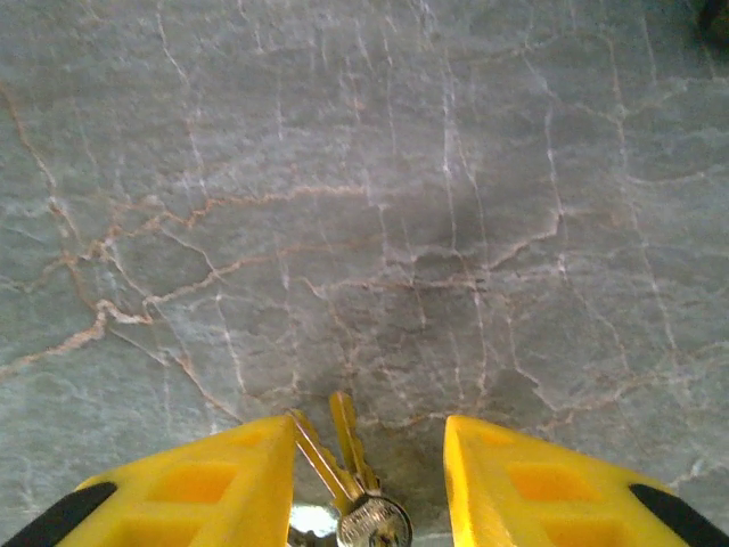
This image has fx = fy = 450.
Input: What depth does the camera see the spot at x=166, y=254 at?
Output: Maybe 104mm.
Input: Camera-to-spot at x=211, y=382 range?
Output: It's 103mm away.
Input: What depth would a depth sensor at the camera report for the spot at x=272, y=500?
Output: I'd say 78mm.
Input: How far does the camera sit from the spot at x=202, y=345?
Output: Looks like 103mm.
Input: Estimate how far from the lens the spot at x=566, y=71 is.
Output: It's roughly 92mm from the lens.
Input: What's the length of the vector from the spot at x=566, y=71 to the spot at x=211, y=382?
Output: It's about 104mm.
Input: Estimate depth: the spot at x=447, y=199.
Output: About 96mm.
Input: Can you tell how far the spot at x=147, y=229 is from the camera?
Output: The camera is 104mm from the spot at x=147, y=229.
